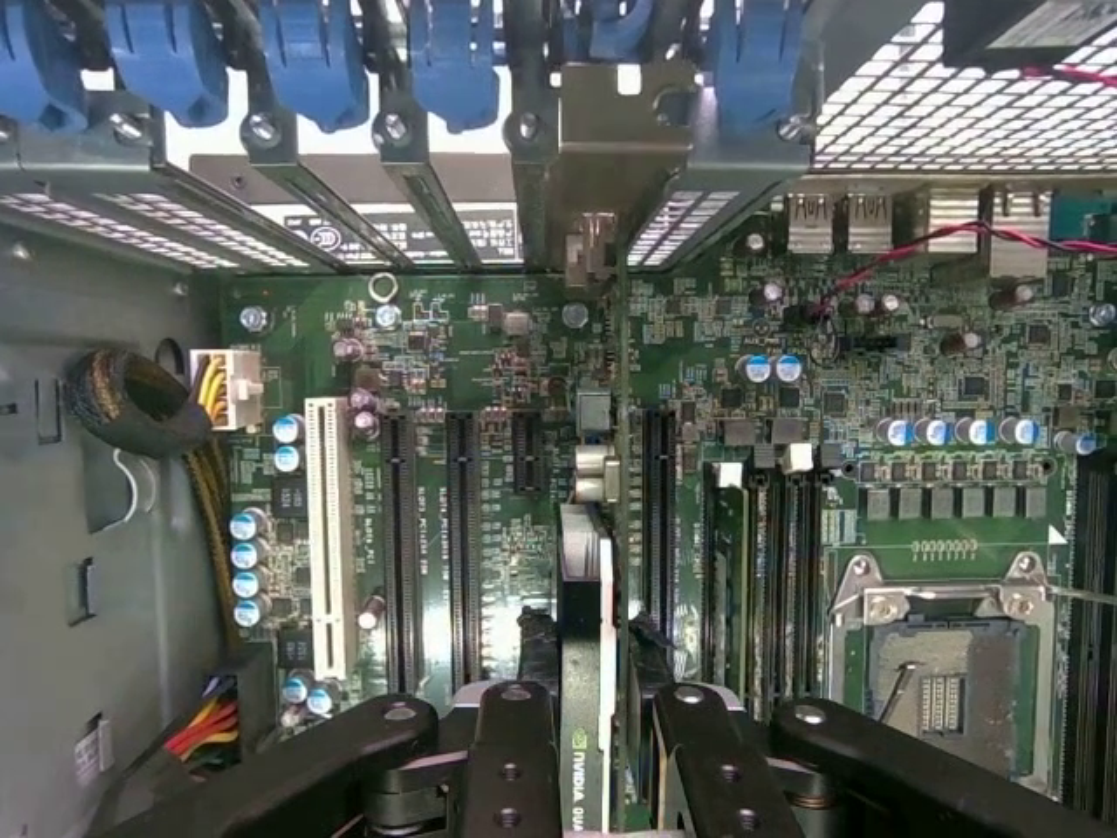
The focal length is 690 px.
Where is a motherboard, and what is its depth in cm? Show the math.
Position in the image: (835, 498)
Opposite edges: (234, 503), (1080, 526)
Apparent size = √((1080 − 234)² + (526 − 503)²) = 846 px
Real size ≈ 27.4 cm
Depth = focal length × real size / apparent size = 690 × 27.4 / 846 = 22.3 cm
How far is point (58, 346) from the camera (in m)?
0.15
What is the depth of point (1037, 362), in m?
0.22
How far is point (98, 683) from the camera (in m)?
0.16
